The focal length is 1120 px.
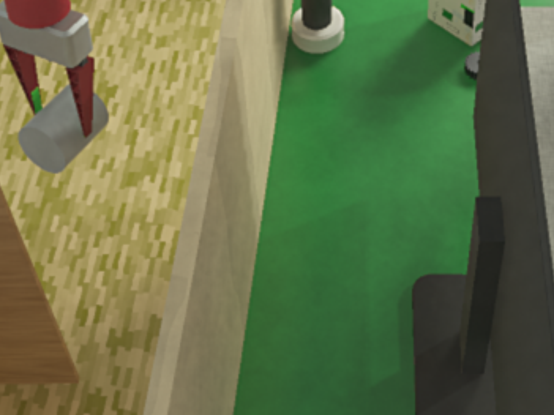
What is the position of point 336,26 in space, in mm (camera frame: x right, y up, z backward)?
(89, 269, -1649)

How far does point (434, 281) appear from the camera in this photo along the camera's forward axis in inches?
55.37

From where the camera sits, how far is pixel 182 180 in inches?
99.25

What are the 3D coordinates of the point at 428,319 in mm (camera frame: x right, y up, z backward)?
(182, -134, -1376)

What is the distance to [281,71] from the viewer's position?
1640 mm

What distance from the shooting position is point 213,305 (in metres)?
1.155

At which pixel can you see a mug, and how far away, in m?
(59, 131), 1.267 m

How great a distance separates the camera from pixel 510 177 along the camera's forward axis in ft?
3.533

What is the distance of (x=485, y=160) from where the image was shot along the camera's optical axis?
131.0 centimetres

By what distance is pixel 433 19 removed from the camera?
5.528 ft

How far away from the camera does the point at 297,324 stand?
1.395 metres
